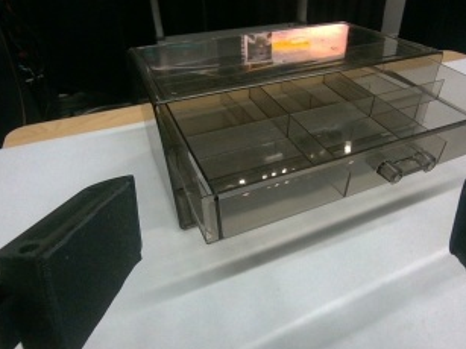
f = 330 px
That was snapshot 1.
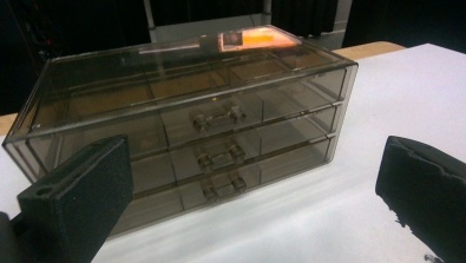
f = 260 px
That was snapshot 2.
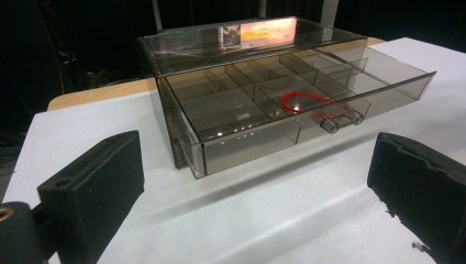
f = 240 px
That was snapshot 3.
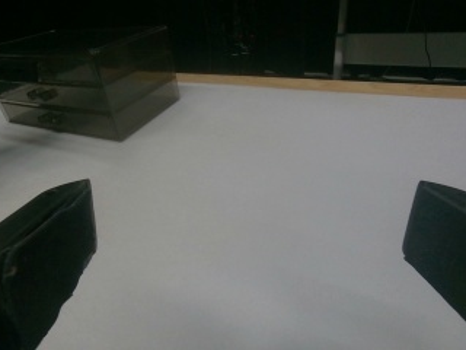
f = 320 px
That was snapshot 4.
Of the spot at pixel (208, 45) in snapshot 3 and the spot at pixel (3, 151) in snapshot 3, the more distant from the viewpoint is the spot at pixel (3, 151) in snapshot 3.
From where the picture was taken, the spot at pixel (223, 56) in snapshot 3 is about 23.5 centimetres away.
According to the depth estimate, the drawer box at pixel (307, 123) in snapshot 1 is 24.4 centimetres from the camera.
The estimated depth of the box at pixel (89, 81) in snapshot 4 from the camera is 33.3 centimetres.
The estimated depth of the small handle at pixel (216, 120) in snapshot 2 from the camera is 17.4 centimetres.
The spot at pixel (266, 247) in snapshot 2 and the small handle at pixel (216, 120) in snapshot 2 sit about 10.1 centimetres from each other.
